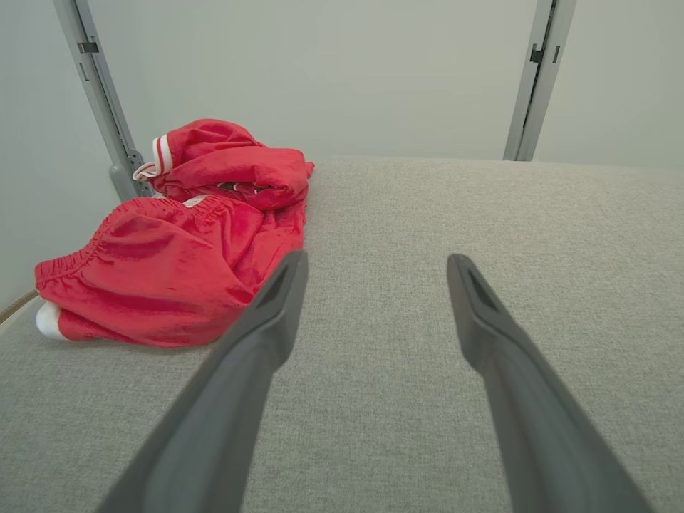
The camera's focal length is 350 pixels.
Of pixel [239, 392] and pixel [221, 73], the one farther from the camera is pixel [221, 73].
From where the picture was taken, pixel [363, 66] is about seven hundred seventy millimetres away.
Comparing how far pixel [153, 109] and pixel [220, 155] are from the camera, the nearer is pixel [220, 155].
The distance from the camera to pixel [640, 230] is three hundred twenty-six millimetres.
